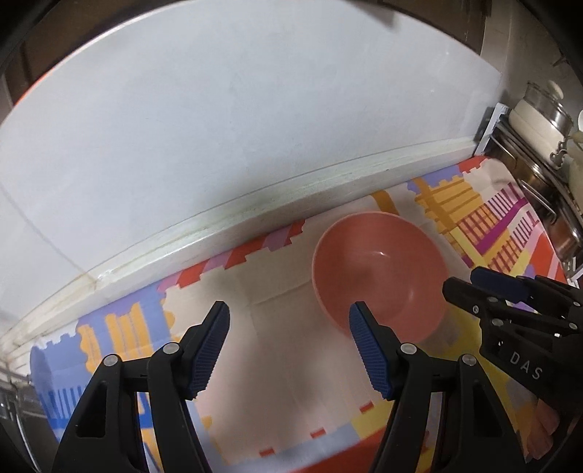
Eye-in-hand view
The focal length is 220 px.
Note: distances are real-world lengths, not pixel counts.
- Estimate the distance that separates the spot at [343, 147] and the spot at [333, 320]. Reply in plain English.
- I get 174 mm.
- The spot at [386, 318] — depth? Reply in plain English.
- About 187 mm from the camera.
- distance camera the spot at [434, 153]
Reply in plain English.
- Looks like 286 mm.
- Can you tell me which is farther away, the spot at [333, 320] or the spot at [391, 302]? Reply in plain English.
- The spot at [391, 302] is further away.
- In this picture, how far from the camera is the spot at [338, 124]? Reply in plain English.
- Depth: 190 mm.
- Please report the distance between the lens and the spot at [376, 100]. Reply in plain English.
- Depth: 181 mm.
